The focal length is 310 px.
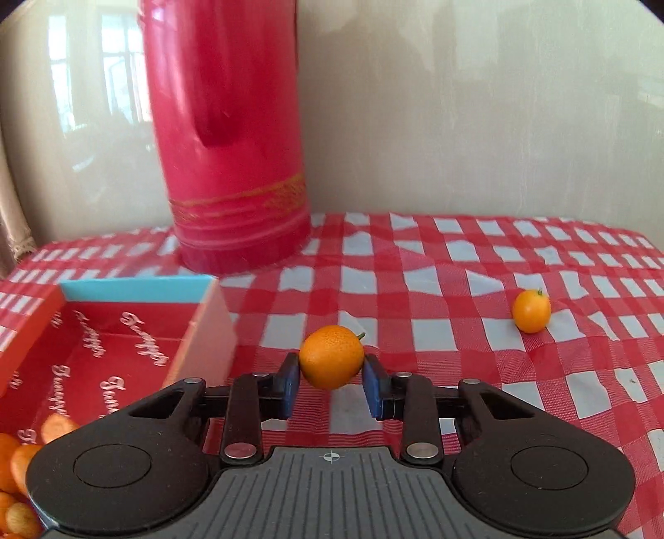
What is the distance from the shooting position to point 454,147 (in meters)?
0.34

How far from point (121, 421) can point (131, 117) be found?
444 millimetres

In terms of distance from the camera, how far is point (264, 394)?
9.9 cm

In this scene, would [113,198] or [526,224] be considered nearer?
[526,224]

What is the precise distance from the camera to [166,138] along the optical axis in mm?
218

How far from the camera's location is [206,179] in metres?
0.23

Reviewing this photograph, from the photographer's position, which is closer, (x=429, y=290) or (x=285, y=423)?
(x=285, y=423)

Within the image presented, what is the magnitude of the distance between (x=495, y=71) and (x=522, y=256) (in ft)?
0.76

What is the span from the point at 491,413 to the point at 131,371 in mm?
223

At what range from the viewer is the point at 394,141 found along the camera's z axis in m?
0.34

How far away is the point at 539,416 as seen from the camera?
0.07m

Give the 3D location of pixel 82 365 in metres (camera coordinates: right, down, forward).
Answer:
(-0.204, 0.064, 0.187)

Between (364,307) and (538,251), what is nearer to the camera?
(364,307)

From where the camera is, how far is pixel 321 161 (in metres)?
0.36

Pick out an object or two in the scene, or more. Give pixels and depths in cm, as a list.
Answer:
- checked cloth [457,332]: 21.0 cm
- tall red thermos [233,137]: 21.3 cm
- small orange fruit [331,362]: 13.2 cm
- open red box [125,344]: 20.6 cm

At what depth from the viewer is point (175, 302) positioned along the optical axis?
0.19m

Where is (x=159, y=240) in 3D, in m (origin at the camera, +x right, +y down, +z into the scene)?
(-0.221, -0.059, 0.352)

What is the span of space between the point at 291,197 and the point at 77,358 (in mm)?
245
